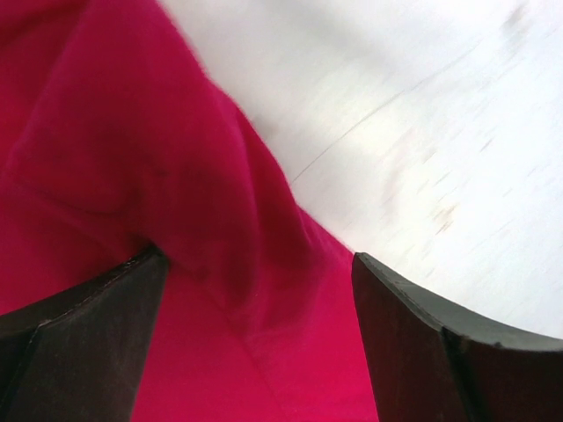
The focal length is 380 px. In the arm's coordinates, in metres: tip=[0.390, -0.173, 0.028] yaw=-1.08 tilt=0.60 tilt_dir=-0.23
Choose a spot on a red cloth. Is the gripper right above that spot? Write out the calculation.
Red cloth: pixel (74, 158)
Where the gripper would land: (250, 251)
Offset right in the picture ≈ -0.056 m
Offset up in the picture ≈ 0.044 m
Picture right, in the arm's axes = (cos(yaw), sin(yaw)) = (cos(-1.08), sin(-1.08)) = (0.471, -0.882)
Picture up, in the arm's axes = (-sin(yaw), cos(yaw)) = (0.882, 0.471)
Move = offset right × picture right + offset up × picture up = -0.056 × (0.471, -0.882) + 0.044 × (0.882, 0.471) = (0.012, 0.070) m
Target = tip + move = (0.390, -0.173) + (0.012, 0.070) = (0.402, -0.103) m
Distance to move = √(0.012² + 0.070²) = 0.071 m
Lined up (within 0.02 m)? 0.071 ≥ 0.02, so no
